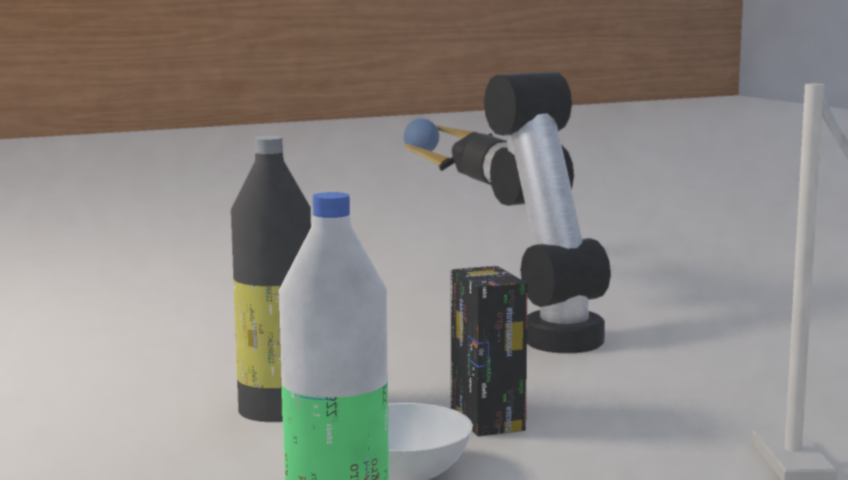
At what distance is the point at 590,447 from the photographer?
4.346 ft

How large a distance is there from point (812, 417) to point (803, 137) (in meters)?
0.363

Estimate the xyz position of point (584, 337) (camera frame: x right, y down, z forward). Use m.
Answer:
(0.208, 0.126, 1.645)

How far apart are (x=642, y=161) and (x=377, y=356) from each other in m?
2.375

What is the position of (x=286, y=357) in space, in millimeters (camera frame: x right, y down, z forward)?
(-111, 95, 1027)

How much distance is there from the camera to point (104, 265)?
2.161 meters

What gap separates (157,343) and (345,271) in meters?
0.767

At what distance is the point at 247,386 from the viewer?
55.29 inches

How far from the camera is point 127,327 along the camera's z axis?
1782 mm

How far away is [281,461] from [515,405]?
258 mm

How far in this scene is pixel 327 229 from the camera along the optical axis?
1.013 metres

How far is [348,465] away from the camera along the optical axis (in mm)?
1027

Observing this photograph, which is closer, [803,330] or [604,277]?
[803,330]

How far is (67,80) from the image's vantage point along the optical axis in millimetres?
3864

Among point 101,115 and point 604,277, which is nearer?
point 604,277

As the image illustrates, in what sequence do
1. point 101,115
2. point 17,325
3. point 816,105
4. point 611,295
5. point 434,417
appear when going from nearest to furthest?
1. point 816,105
2. point 434,417
3. point 17,325
4. point 611,295
5. point 101,115

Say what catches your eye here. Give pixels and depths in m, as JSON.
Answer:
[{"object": "bottle", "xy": [334, 354], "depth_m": 1.005}]

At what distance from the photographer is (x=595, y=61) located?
4.697 meters
